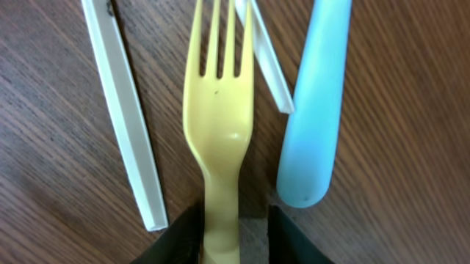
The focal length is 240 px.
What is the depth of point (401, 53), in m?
0.097
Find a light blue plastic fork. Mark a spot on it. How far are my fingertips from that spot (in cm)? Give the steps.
Where the fingertips would meet: pixel (233, 216), depth ~ 9.5 cm
Light blue plastic fork: pixel (311, 138), depth ~ 9.0 cm
Ahead = object depth - fingertip depth = 9.0 - 9.5 = -0.5 cm
Right of the fingertips ~ 2.9 cm
Down from the fingertips ~ -3.2 cm
Total distance = sqrt(ahead**2 + right**2 + down**2) = sqrt((-0.5)**2 + 2.9**2 + (-3.2)**2) = 4.3 cm
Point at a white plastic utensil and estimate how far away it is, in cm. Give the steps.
Position in the image: (121, 96)
Edge pixels: (111, 117), (140, 109)
Apparent span = sqrt((140 - 111)**2 + (117 - 109)**2) = 30 px
Physical span ~ 1.1 cm
Depth = focal length * physical span / apparent span = 240 * 1.1 / 30 = 8.8 cm
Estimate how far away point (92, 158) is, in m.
0.089
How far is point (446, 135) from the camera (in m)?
0.107
